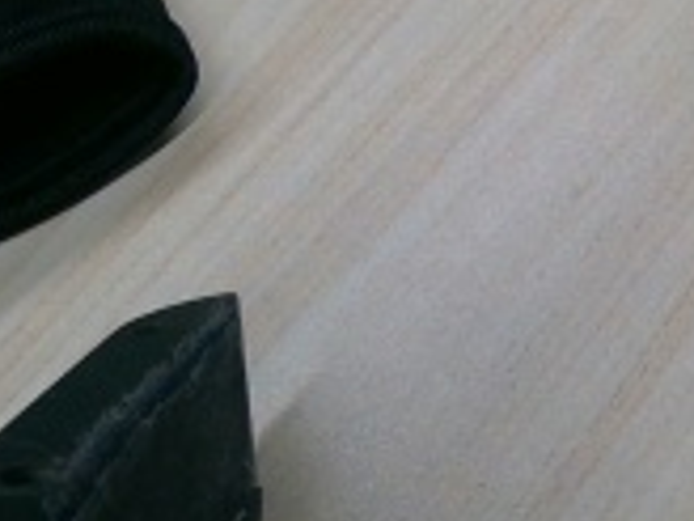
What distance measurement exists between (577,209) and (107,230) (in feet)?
0.20

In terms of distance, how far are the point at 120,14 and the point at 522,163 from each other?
0.05 m

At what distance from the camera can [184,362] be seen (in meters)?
0.08

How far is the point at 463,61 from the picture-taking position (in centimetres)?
13.3

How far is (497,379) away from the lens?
0.11 metres

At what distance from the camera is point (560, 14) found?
135mm

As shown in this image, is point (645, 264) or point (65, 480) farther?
point (645, 264)

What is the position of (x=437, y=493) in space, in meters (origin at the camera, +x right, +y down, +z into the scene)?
(0.010, 0.026, 0.104)

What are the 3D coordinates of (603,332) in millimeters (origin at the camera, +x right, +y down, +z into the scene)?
(31, 9, 109)

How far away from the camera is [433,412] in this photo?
0.355ft

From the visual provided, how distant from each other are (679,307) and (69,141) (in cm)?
8.0

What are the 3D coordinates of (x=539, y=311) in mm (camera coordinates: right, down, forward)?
(24, 6, 112)

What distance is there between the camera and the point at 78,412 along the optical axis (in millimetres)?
72

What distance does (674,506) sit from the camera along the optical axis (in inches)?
3.85

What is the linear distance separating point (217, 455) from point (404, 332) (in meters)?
0.04

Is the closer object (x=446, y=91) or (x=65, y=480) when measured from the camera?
(x=65, y=480)

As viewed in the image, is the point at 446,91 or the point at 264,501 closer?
the point at 264,501

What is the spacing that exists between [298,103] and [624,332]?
56 mm

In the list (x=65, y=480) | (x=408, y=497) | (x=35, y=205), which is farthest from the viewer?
(x=35, y=205)

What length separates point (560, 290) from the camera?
0.11 m

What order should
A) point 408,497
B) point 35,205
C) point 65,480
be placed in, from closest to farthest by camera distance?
point 65,480, point 408,497, point 35,205

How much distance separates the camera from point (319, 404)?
11.1cm

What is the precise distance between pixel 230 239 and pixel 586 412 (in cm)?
5.1
